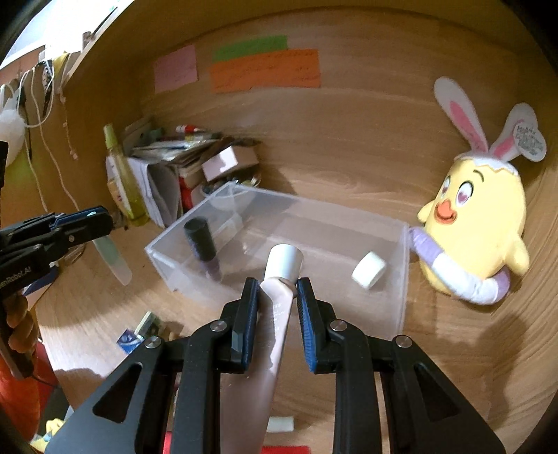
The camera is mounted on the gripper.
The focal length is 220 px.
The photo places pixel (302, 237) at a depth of 30.9 cm.
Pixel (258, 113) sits 33.2 cm from the camera.
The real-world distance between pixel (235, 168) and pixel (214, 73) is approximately 19.8 cm.
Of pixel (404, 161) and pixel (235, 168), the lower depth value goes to pixel (404, 161).
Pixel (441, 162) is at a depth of 23.9 cm.
